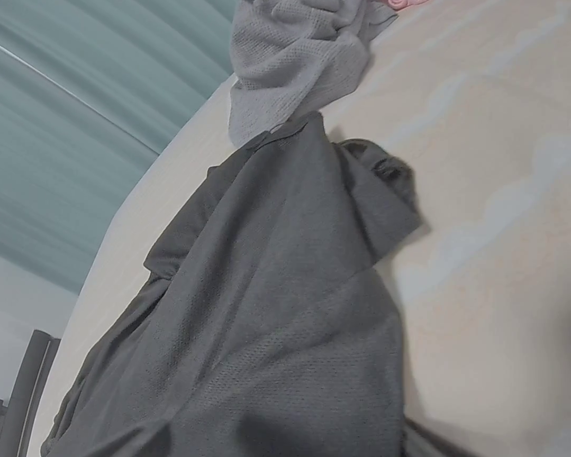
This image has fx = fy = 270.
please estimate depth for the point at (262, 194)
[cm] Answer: 19.8cm.
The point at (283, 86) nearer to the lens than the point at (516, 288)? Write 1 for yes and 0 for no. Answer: 0
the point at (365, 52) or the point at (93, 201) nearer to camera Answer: Should be the point at (365, 52).
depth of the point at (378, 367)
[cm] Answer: The camera is 9.4cm from the point at (378, 367).
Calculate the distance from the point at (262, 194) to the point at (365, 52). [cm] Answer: About 16.6cm.
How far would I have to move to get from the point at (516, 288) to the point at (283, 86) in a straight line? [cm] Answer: I'd say 23.1cm.
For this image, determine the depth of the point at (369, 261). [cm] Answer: Maybe 12.6cm.
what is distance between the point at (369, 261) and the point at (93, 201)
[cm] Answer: approx 198.3cm
